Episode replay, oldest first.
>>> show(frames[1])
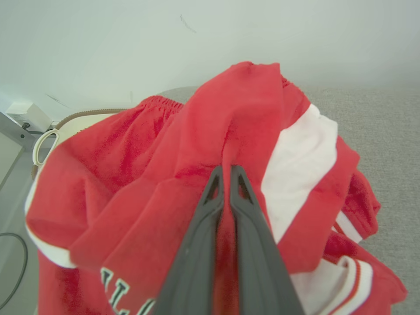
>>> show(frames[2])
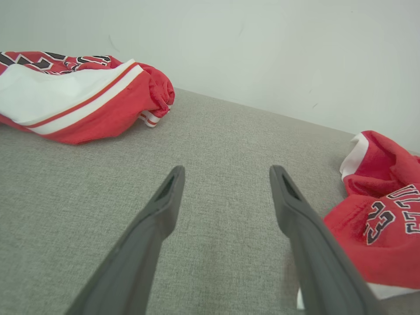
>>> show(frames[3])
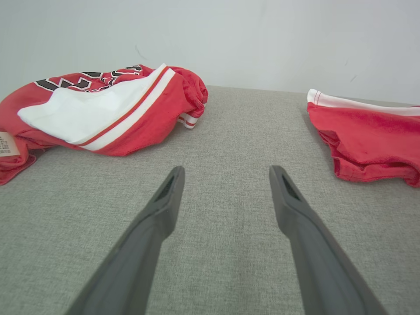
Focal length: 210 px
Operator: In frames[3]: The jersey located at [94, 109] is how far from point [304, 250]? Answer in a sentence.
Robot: The actual distance between point [304, 250] and the jersey located at [94, 109] is close to 238 mm.
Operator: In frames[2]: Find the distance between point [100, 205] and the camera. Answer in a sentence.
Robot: Seen from the camera, point [100, 205] lies at a depth of 173 mm.
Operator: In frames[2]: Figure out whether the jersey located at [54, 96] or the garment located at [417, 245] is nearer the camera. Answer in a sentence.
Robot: Between the garment located at [417, 245] and the jersey located at [54, 96], the one more in the foreground is the garment.
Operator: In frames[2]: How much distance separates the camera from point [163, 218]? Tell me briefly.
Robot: The z-distance from the camera to point [163, 218] is 82 mm.
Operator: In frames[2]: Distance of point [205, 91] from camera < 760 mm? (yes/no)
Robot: yes
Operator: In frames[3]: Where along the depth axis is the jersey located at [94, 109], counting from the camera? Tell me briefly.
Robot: The depth of the jersey located at [94, 109] is 230 mm.
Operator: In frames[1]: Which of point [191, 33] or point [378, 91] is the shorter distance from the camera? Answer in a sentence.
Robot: Weighing point [191, 33] against point [378, 91] for camera distance, the nearer is point [378, 91].
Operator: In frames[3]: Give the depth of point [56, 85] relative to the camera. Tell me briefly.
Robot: In camera coordinates, point [56, 85] has a depth of 312 mm.
